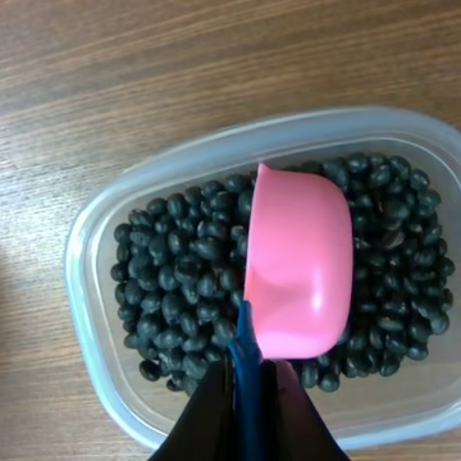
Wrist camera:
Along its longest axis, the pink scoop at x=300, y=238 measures 66 mm.
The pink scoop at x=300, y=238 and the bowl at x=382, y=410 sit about 76 mm from each other.
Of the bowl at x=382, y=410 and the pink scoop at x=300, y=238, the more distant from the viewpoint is the bowl.
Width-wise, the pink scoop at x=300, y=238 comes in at 36 mm.
